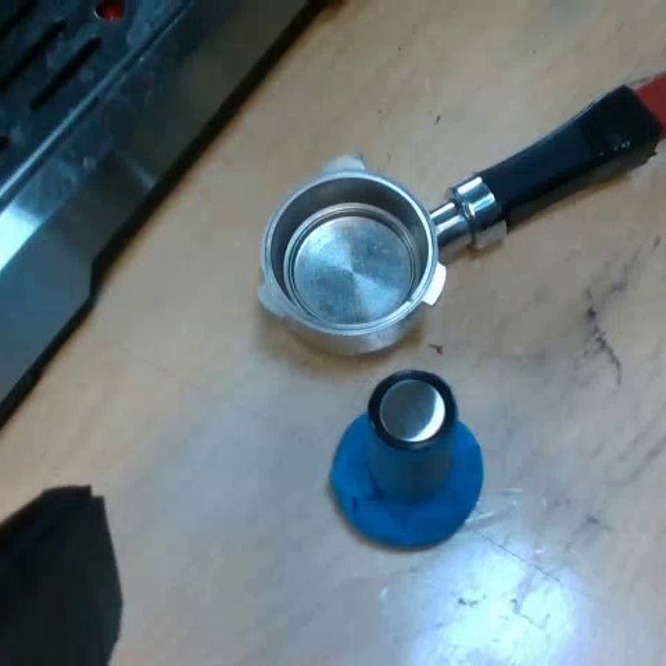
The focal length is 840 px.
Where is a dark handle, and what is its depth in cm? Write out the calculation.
Position in the image: (612, 138)
Endpoints: (500, 204), (650, 112)
Span in pixels = √((650 - 500)² + (204 - 112)²) = 176 px
Physical span ≈ 6.9 cm
Depth = focal length · physical span / span in pixels = 840 · 6.9 / 176 = 32.9 cm
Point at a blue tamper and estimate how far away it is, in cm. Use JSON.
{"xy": [408, 465], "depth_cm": 22.9}
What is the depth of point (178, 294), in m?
0.317
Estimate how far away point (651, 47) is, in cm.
36.6
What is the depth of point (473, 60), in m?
0.362
